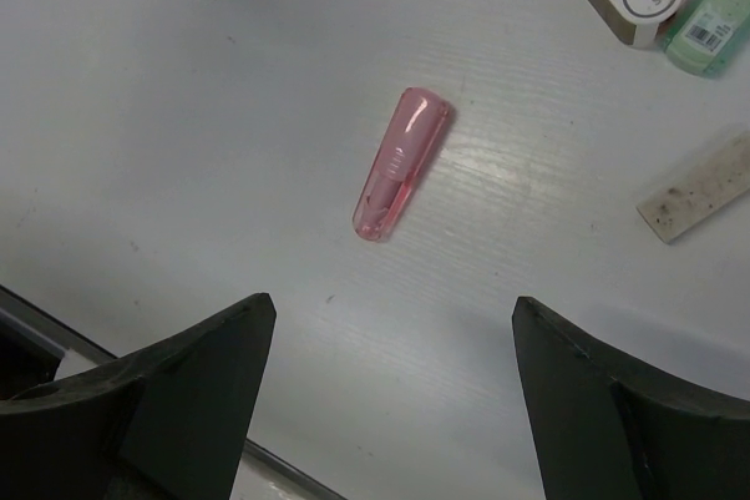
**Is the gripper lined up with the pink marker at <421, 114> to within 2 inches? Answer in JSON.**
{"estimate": true}

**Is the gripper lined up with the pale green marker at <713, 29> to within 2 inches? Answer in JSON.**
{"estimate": false}

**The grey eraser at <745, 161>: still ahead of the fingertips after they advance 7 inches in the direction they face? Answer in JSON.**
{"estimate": false}

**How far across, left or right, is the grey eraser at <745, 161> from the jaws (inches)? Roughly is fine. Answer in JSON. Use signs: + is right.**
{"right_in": 6}

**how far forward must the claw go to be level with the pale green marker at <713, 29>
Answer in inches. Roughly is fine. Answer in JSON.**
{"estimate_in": 5}

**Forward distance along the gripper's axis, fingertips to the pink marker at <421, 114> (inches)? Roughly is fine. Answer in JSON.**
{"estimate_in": 5}

